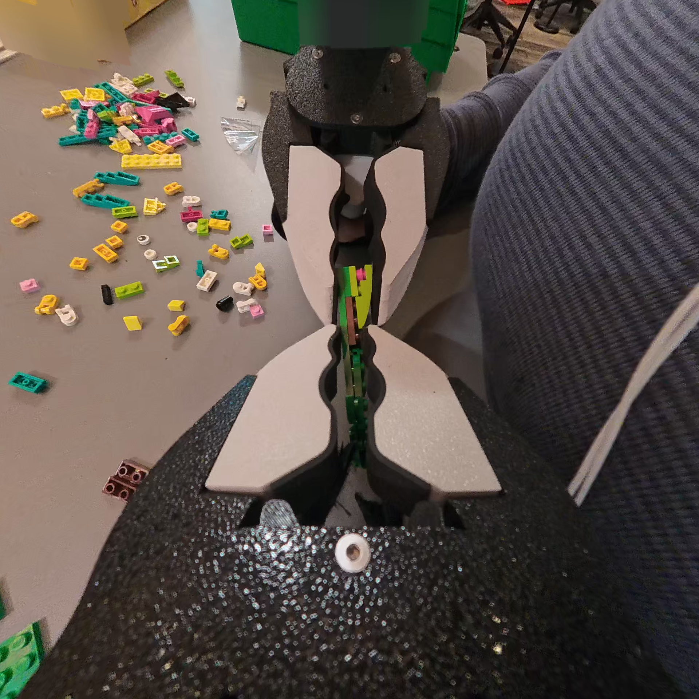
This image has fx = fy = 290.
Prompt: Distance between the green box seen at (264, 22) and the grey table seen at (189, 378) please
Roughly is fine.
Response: ~0.48 m.

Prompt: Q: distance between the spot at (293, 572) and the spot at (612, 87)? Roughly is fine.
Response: ~0.19 m.

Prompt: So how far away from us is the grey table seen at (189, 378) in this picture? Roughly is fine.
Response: ~0.18 m.

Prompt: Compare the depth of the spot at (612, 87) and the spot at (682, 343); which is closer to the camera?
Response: The spot at (682, 343).

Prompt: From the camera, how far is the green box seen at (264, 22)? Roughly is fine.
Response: ~0.38 m.

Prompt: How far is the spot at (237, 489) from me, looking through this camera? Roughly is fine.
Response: ~0.06 m.

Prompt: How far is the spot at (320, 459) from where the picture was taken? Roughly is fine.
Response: ~0.07 m.

